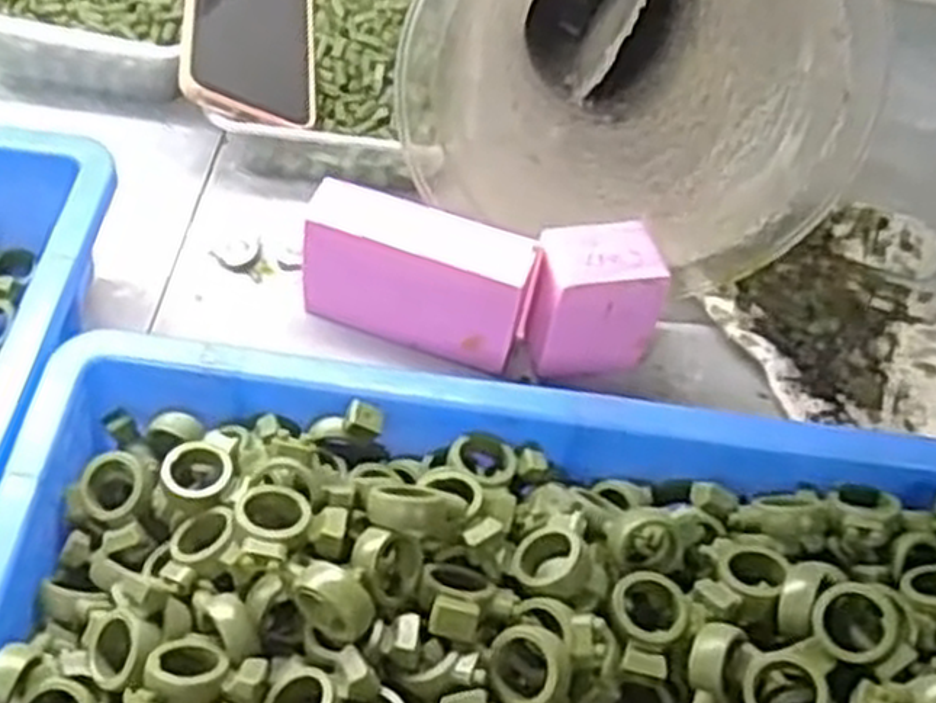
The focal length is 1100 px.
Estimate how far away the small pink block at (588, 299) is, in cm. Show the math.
Edges: (597, 224), (597, 375)
Real span ~ 7.3 cm
Span in pixels = 375 - 224 = 151 px
Depth = focal length * real span / span in pixels = 1100 * 7.3 / 151 = 53.2 cm
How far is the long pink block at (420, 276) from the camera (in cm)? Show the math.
Edges: (303, 231), (529, 303)
Real span ~ 11.6 cm
Span in pixels = sqrt((529 - 303)**2 + (303 - 231)**2) = 237 px
Depth = focal length * real span / span in pixels = 1100 * 11.6 / 237 = 53.8 cm
